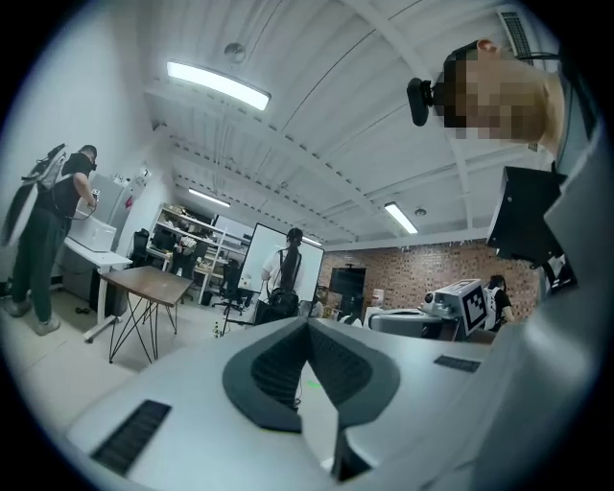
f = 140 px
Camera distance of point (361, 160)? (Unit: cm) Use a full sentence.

In camera coordinates, point (361, 160) has a depth of 262.1 cm.

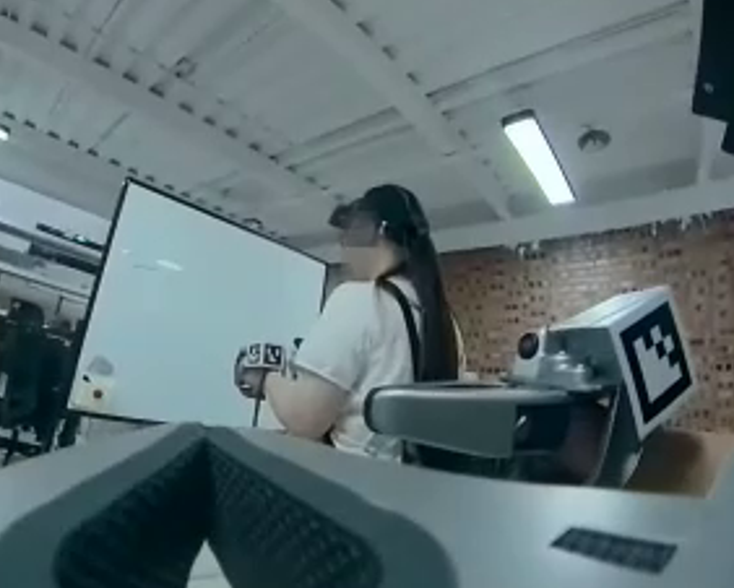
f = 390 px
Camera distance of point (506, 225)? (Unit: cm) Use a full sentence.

In camera coordinates, point (506, 225) has a depth of 535.3 cm.

